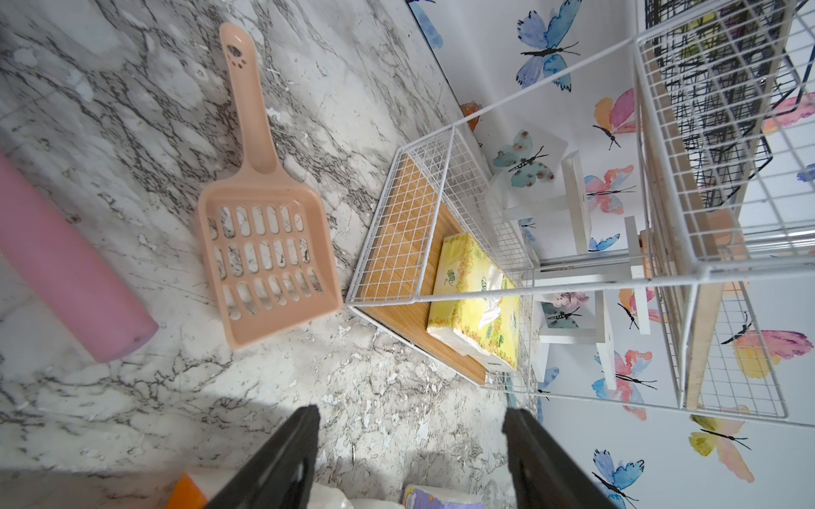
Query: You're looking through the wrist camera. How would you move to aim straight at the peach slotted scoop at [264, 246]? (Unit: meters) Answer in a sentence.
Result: That's 0.107 m to the left and 0.002 m up.
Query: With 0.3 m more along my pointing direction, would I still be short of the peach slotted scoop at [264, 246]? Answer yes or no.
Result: No
